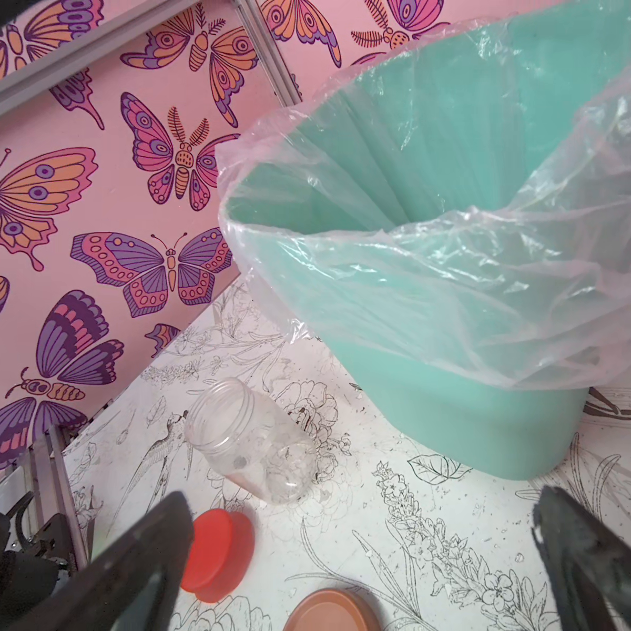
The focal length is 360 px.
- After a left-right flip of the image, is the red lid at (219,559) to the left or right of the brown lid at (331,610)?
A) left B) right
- B
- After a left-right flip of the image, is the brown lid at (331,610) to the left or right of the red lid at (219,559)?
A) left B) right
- A
